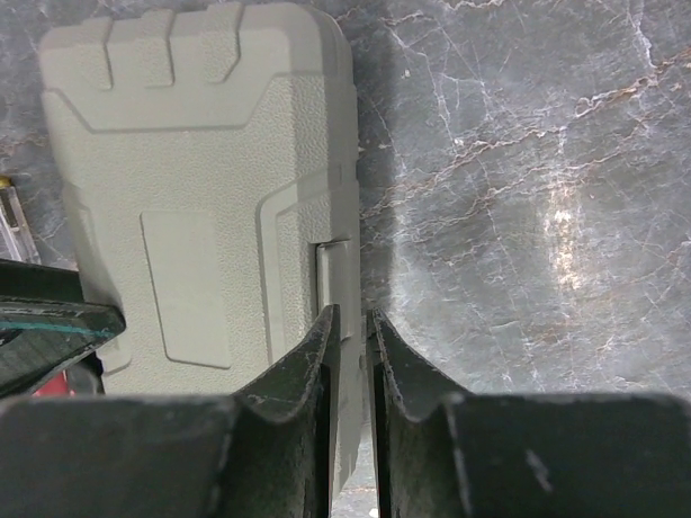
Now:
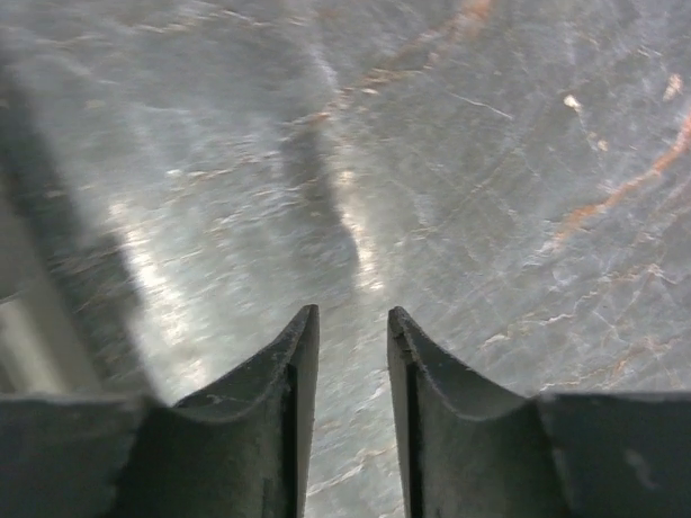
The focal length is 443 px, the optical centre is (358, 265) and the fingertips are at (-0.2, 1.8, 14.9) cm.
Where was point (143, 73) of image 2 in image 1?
[455, 46]
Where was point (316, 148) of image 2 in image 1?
[612, 126]
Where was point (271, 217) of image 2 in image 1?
[544, 194]
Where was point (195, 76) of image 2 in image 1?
[501, 48]
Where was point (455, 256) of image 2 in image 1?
out of view
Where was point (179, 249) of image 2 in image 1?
[447, 212]
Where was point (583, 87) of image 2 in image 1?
out of view
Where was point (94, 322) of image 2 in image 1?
[363, 265]
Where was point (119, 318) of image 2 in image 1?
[383, 265]
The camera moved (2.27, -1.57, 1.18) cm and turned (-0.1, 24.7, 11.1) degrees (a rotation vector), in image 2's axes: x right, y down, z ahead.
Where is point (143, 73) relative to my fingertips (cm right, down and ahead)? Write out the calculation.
Match in image 1: (455, 46)
Lens distortion: small
With the camera's turn undone = (455, 46) rotated by (0.1, -24.7, -11.1) degrees = (217, 45)
Parallax in x = 217 - 143 = 74 px
Pixels from centre = 217 - 358 = -141 px
Depth = (focal length · move right - pixels from centre · move ahead) / parallax = (443 · 2.27 - (-141) · 1.18) / 74 = (1005.61 - (-166.38)) / 74 = 1171.99 / 74 = 15.8 cm
Right of the camera = (x - centre x) · depth / focal length = (143 - 358) · 15.8 / 443 = -7.7 cm
Down from the camera = (y - centre y) · depth / focal length = (73 - 265) · 15.8 / 443 = -6.8 cm
From the fingertips = (right, down, depth) - fingertips = (-7.7, -6.8, 15.8) - (-0.2, 1.8, 14.9) = (-7.5, -8.6, 0.9) cm
If I closed now, would that point be between the fingertips? no
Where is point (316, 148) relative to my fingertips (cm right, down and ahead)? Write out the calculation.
Match in image 1: (612, 126)
Lens distortion: small
With the camera's turn undone = (612, 126) rotated by (0.1, -24.7, -11.1) degrees = (372, 118)
Parallax in x = 372 - 316 = 56 px
Pixels from centre = 372 - 358 = 14 px
Depth = (focal length · move right - pixels from centre · move ahead) / parallax = (443 · 2.27 - 14 · 1.18) / 56 = (1005.61 - 16.52) / 56 = 989.09 / 56 = 17.7 cm
Right of the camera = (x - centre x) · depth / focal length = (316 - 358) · 17.7 / 443 = -1.7 cm
Down from the camera = (y - centre y) · depth / focal length = (148 - 265) · 17.7 / 443 = -4.7 cm
From the fingertips = (right, down, depth) - fingertips = (-1.7, -4.7, 17.7) - (-0.2, 1.8, 14.9) = (-1.5, -6.5, 2.8) cm
If I closed now, would that point be between the fingertips? no
